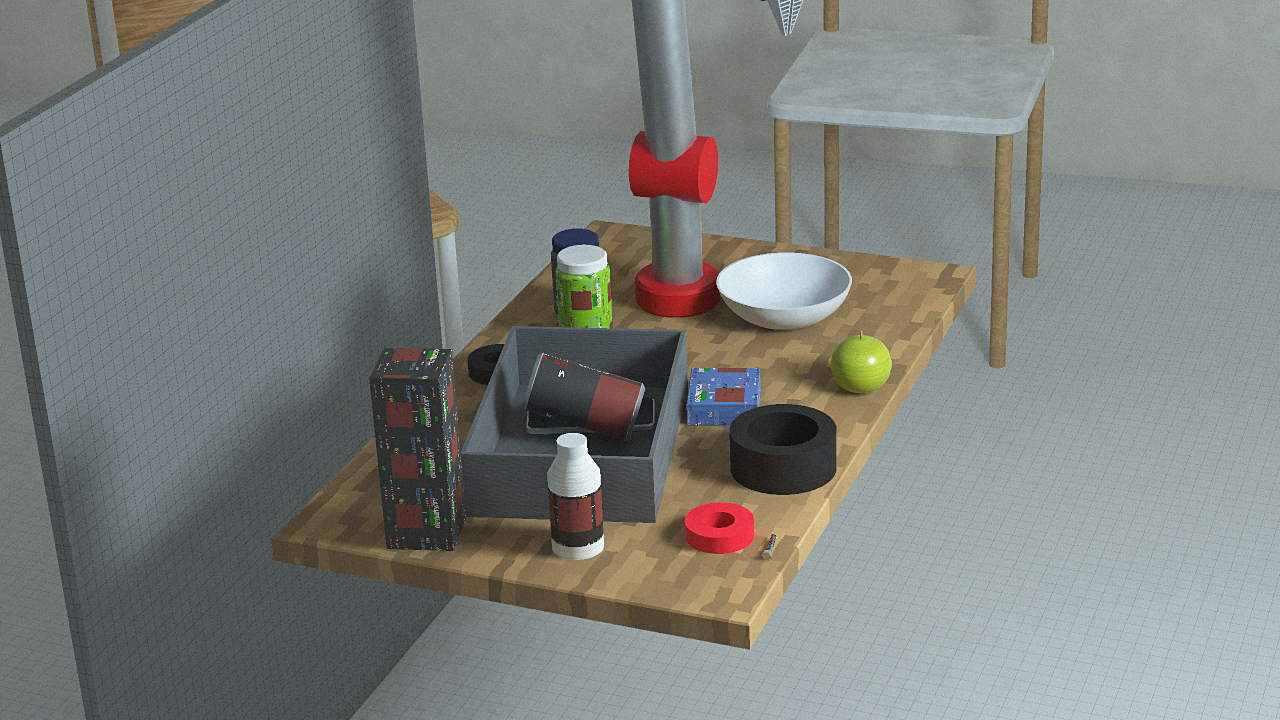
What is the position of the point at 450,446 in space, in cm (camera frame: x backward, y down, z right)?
(-236.2, 8.7, -19.0)

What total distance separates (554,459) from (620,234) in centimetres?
73.6

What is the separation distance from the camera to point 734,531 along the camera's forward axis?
2.37 metres

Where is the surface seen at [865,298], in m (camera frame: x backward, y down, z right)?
(-2.885, -0.075, 0.277)

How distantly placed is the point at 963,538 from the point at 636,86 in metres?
1.77

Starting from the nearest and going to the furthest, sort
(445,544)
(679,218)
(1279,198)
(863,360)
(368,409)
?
1. (445,544)
2. (863,360)
3. (679,218)
4. (368,409)
5. (1279,198)

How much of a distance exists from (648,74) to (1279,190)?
237.7 cm

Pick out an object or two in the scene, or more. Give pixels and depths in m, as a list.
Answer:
- bottle (575, 500): 2.334 m

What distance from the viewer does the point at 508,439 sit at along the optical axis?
259.1 centimetres

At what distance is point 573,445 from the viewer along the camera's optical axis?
2.32 metres

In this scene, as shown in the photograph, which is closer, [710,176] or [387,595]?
[710,176]

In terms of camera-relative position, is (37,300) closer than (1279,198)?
Yes

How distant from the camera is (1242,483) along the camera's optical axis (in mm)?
3696

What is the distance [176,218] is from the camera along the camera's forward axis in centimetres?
264.0

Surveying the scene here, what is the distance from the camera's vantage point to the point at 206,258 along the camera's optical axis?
271.1 centimetres

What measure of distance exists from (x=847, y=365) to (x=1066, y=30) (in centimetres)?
227.5

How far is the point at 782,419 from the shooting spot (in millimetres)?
2532

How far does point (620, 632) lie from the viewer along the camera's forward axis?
133.35 inches
